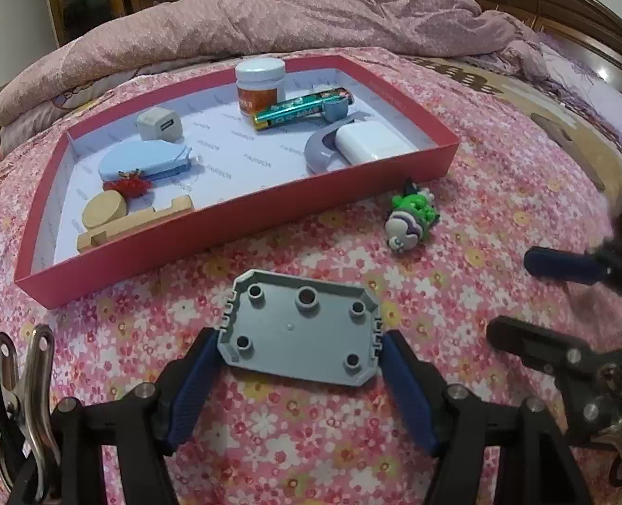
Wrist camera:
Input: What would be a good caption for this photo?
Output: Robot grippers hold a grey plastic part in front of a tray of assorted small objects.
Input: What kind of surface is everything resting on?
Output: It is all on a bed covered with a pink floral sheet.
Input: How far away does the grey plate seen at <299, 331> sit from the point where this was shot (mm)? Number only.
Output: 118
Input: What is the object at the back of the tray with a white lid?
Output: A small orange-brown jar
